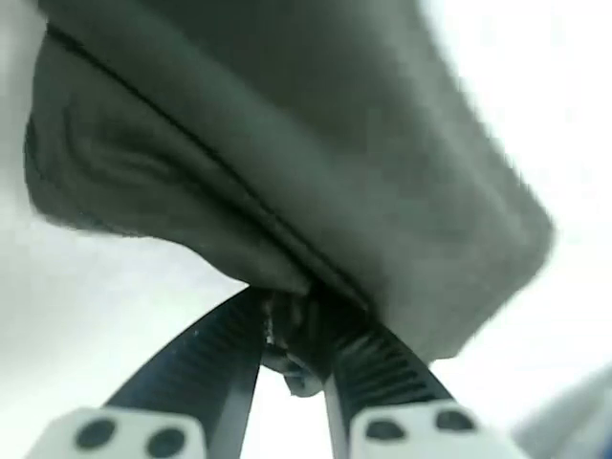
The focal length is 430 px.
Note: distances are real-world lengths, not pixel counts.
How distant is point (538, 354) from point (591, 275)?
3.6 cm

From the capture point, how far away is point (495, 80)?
145 millimetres

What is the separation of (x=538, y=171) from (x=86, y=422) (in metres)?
0.15

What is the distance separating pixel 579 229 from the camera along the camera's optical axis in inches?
6.30

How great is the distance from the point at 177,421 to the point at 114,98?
91mm

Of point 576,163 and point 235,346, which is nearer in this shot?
point 235,346

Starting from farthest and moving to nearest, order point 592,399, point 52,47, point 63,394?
point 592,399
point 63,394
point 52,47

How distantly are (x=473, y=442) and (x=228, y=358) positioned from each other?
5.3 cm

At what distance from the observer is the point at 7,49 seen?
0.403ft

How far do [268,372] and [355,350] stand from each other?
6.2 cm

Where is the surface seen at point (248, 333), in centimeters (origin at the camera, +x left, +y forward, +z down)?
(1.7, 10.8, 2.6)

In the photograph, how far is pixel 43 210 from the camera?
0.433 ft

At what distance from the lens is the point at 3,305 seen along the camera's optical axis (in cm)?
13.6

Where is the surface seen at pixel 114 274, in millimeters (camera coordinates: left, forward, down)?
(65, 139, 14)

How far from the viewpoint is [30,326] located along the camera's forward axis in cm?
13.8

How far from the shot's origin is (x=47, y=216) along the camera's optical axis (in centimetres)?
13.2

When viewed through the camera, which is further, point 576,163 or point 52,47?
point 576,163

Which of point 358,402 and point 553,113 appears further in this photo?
point 553,113

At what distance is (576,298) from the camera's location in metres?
0.17

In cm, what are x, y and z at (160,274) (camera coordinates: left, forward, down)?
(5.1, 14.1, 1.5)

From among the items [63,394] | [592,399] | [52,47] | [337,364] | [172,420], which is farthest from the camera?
[592,399]

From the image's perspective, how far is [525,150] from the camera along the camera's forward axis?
151 millimetres

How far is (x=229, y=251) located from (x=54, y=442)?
71 mm
